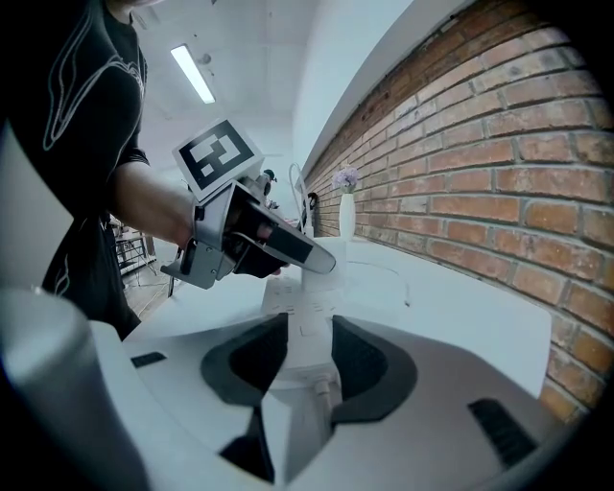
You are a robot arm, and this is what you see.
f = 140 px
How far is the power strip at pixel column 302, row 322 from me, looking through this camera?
About 4.8 inches
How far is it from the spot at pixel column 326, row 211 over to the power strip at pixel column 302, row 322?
About 49.1 inches
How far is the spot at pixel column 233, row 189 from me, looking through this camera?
About 4.1 inches
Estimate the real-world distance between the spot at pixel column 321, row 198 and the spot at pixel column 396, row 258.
About 45.5 inches
